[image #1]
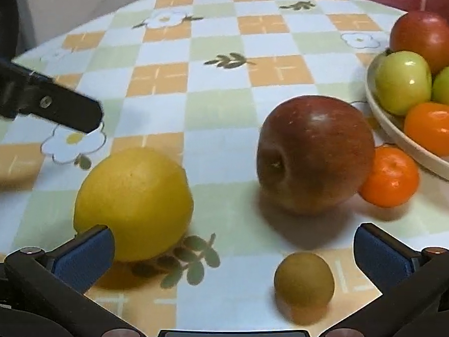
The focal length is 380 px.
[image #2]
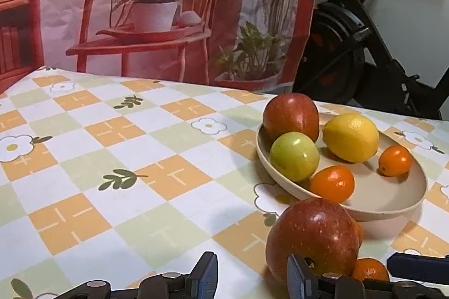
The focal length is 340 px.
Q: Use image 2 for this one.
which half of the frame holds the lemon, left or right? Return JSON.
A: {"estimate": "right"}
